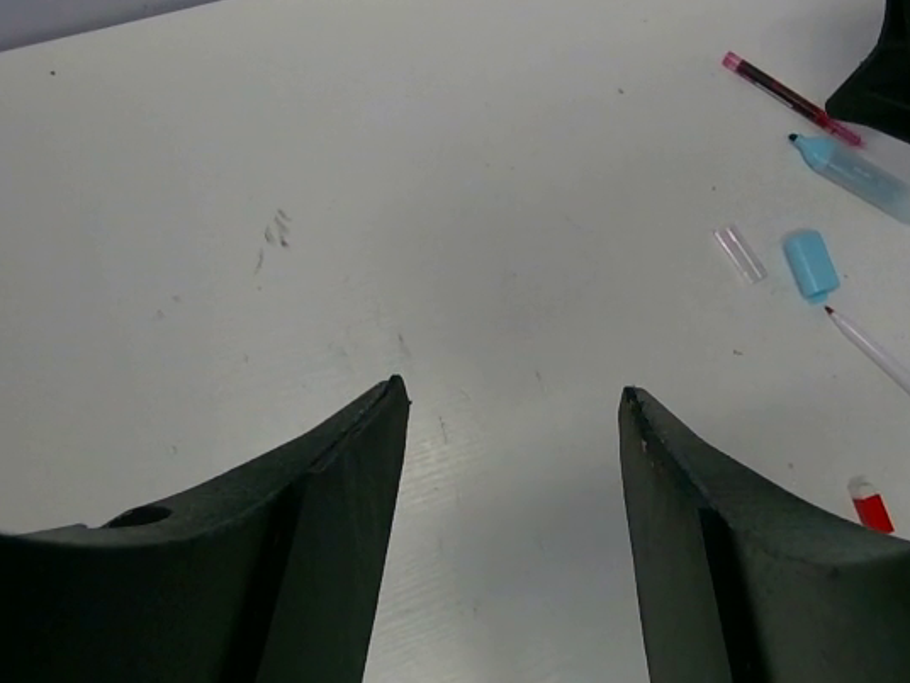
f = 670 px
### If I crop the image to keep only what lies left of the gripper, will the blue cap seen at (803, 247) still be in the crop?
no

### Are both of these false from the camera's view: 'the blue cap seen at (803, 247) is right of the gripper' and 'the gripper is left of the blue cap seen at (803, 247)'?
no

